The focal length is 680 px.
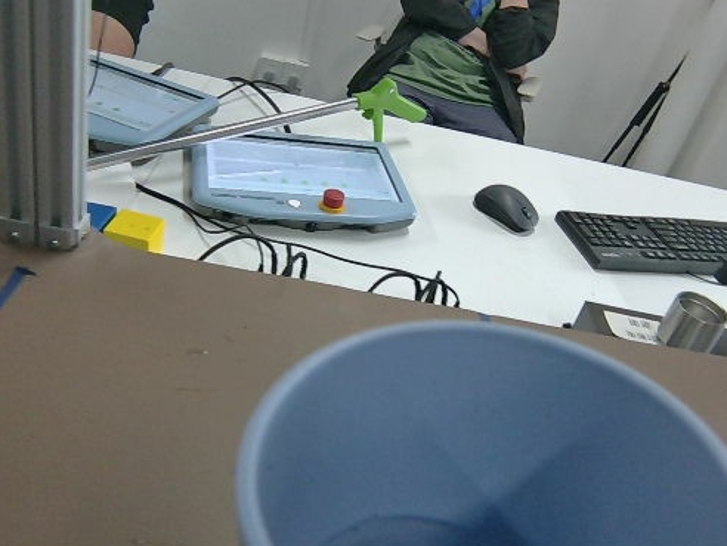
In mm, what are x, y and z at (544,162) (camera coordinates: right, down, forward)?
(339, -207, 1259)

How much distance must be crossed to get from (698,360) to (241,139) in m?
0.667

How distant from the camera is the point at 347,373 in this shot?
0.191m

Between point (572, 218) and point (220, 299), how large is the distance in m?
0.656

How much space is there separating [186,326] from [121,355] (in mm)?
58

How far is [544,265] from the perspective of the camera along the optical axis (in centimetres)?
95.6

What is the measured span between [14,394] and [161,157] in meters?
0.551

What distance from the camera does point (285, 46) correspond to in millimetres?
2442

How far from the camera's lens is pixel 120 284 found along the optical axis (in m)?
0.576

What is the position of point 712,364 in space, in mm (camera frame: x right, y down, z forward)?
(346, 91, 668)

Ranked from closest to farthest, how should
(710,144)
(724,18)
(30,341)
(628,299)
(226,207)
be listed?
(30,341) → (226,207) → (628,299) → (724,18) → (710,144)

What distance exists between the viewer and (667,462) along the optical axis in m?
0.179

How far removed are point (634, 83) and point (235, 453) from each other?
2461 millimetres

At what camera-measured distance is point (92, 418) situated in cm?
46.7

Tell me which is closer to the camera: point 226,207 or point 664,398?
point 664,398

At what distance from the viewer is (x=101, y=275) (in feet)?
1.896

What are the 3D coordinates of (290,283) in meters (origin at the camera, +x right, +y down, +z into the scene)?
(-0.067, 0.009, 0.628)

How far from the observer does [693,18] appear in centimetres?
236.4

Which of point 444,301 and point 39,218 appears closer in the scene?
point 39,218

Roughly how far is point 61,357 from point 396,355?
382 mm

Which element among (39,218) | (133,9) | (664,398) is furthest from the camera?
(133,9)

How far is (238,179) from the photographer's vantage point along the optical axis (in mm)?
905

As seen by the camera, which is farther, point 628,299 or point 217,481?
point 628,299
